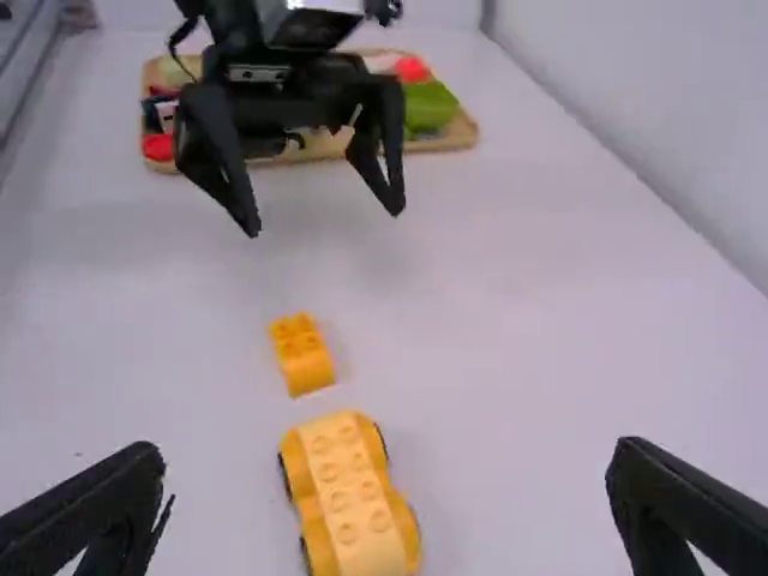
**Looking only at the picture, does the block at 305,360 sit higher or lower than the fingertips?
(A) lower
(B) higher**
B

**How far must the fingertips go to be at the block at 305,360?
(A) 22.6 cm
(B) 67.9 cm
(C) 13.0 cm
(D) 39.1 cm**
A

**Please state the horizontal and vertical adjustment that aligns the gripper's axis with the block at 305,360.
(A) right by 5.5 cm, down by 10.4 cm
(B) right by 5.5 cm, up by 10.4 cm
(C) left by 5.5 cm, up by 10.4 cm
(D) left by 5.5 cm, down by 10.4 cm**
D

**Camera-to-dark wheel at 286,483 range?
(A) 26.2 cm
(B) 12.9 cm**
A

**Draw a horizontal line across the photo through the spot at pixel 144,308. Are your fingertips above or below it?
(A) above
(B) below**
B

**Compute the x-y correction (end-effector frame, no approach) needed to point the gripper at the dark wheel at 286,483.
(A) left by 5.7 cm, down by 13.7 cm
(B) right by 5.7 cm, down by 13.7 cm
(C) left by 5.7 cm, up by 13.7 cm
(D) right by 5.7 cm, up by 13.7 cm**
A

